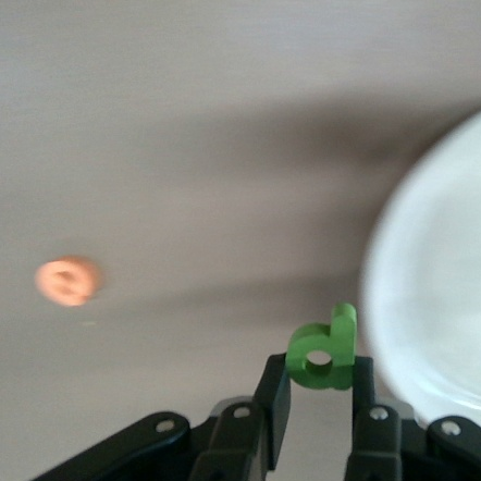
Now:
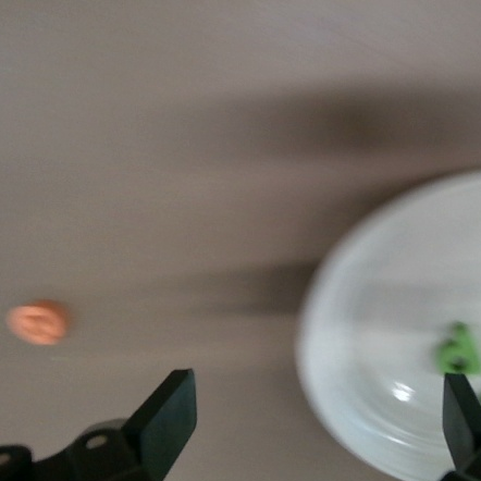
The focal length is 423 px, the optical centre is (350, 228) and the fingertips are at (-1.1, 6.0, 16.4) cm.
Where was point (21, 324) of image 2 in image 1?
[49, 282]
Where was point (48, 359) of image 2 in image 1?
[79, 324]
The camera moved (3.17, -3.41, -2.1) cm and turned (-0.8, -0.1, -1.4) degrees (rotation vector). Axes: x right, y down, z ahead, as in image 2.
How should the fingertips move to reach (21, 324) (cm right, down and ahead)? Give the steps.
In image 1: (49, 282)
Lens distortion: small
Corrected for the turn = (49, 282) rotated by (0.8, 0.1, 1.4) degrees = (49, 269)
Disparity in y = 269 − 324 = -55 px
Pixels from centre = 269 − 228 = 41 px
Depth = (focal length × move down − pixels from centre × move ahead) / disparity = (423 × (-3.41) − 41 × (-2.1)) / (-55) = (-1442.43 − (-86.1)) / (-55) = -1356.33 / (-55) = 24.7 cm
Right of the camera ≈ -19.6 cm
Down from the camera ≈ 5.6 cm
From the fingertips = (right, down, depth) − fingertips = (-19.6, 5.6, 24.7) − (-1.1, 6.0, 16.4) = (-18.5, -0.4, 8.3) cm
Between the fingers? no
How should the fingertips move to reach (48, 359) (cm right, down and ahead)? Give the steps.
In image 1: (79, 324)
Lens distortion: small
Corrected for the turn = (79, 324) rotated by (0.8, 0.1, 1.4) degrees = (79, 311)
Disparity in y = 311 − 359 = -48 px
Pixels from centre = 311 − 228 = 83 px
Depth = (focal length × move down − pixels from centre × move ahead) / disparity = (423 × (-3.41) − 83 × (-2.1)) / (-48) = (-1442.43 − (-174.3)) / (-48) = -1268.13 / (-48) = 26.4 cm
Right of the camera ≈ -19.1 cm
Down from the camera ≈ 8.4 cm
From the fingertips = (right, down, depth) − fingertips = (-19.1, 8.4, 26.4) − (-1.1, 6.0, 16.4) = (-18.0, 2.4, 10.0) cm
Between the fingers? no
